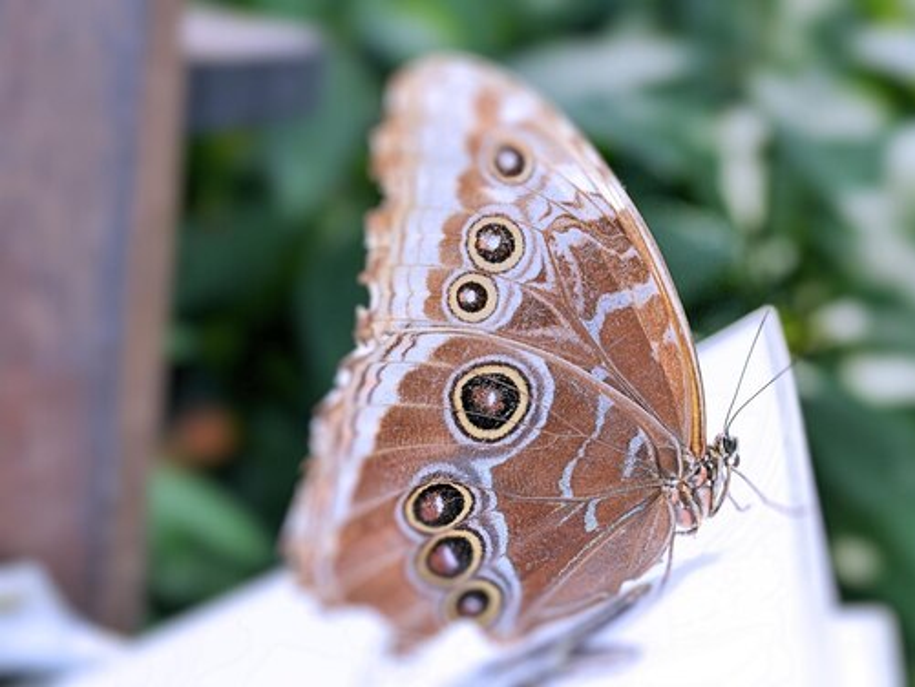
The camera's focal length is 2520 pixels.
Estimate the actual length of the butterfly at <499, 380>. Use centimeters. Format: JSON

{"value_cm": 7.6}

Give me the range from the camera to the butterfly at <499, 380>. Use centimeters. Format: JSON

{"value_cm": 33.7}

